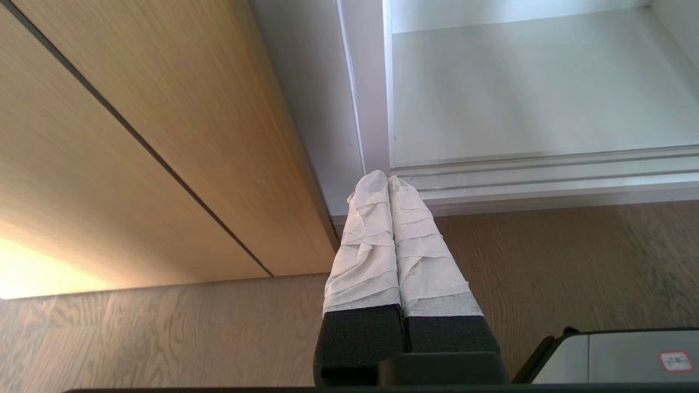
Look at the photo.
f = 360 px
distance from the surface at (555,66) to the wood floor located at (164,327) is roughly 114.4 centimeters
The range from the camera to the door track located at (546,180) is 77.1 centimeters.
Taking depth into account, the door track located at (546,180) and the surface at (495,130) are 17.0 centimeters apart.
From the viewpoint of this photo, the wood floor located at (164,327) is 77.3 centimeters away.
Straight-line distance, the surface at (462,57) to the surface at (538,182): 43.5 centimeters.
Weighing the surface at (462,57) against the surface at (495,130) for camera distance, the nearer is the surface at (495,130).
The range from the camera to the surface at (555,66) is 93.4 centimeters.
